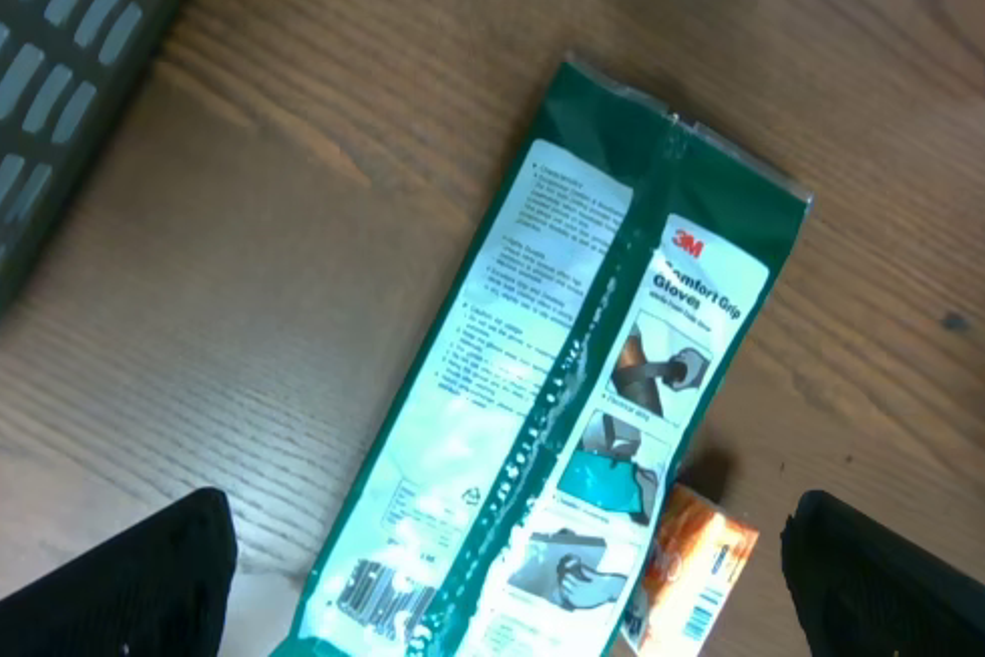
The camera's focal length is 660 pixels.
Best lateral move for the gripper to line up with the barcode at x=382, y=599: left.
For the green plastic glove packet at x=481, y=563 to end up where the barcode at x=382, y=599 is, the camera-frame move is 4cm left, 2cm down and 0cm back.
